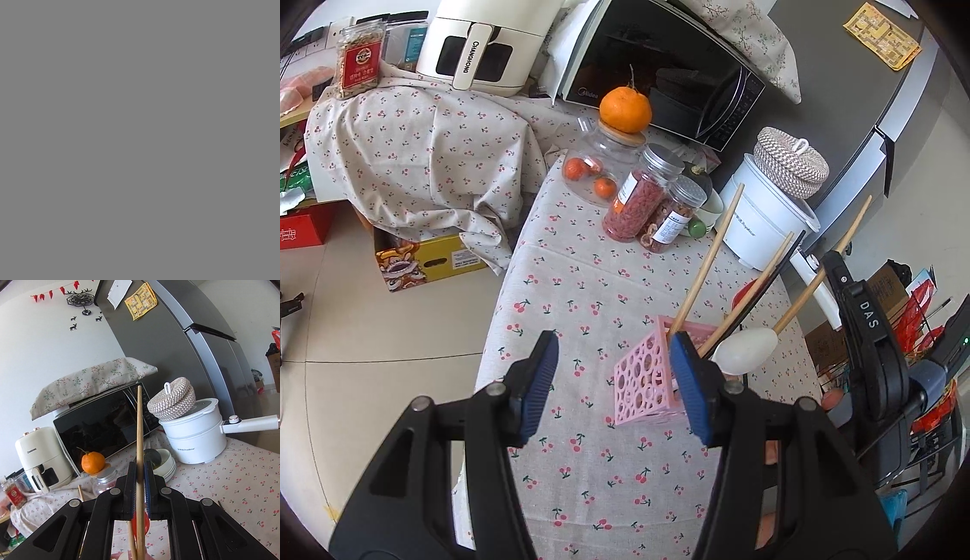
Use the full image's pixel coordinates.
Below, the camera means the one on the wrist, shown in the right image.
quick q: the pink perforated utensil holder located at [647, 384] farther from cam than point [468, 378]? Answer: No
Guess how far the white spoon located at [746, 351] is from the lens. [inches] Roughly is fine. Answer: That's 7 in.
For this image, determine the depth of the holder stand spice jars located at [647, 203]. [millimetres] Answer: 348 mm.
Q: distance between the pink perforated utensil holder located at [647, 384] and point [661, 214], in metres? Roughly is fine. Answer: approx 0.25 m
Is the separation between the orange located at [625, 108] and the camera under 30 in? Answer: Yes
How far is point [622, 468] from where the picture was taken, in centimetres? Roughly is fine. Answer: Looks like 20 cm.
